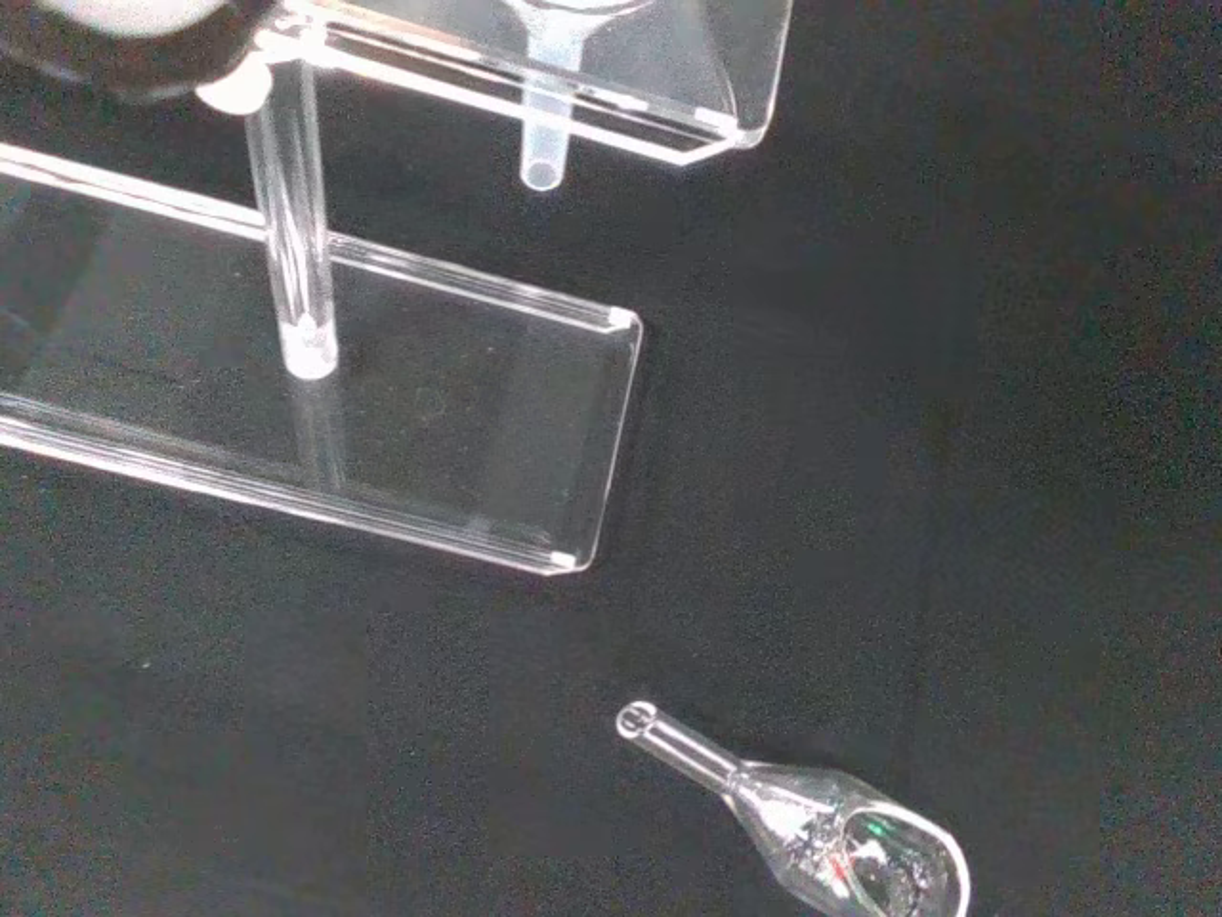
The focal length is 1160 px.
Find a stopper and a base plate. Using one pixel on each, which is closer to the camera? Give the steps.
Stopper: pixel (821, 851), depth ≈ 32.8 cm
Base plate: pixel (401, 411), depth ≈ 37.3 cm
Compare the depths: 32.8 < 37.3
Closer to the camera: stopper
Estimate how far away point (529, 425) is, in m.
0.38
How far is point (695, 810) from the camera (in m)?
0.34
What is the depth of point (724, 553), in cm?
37.3
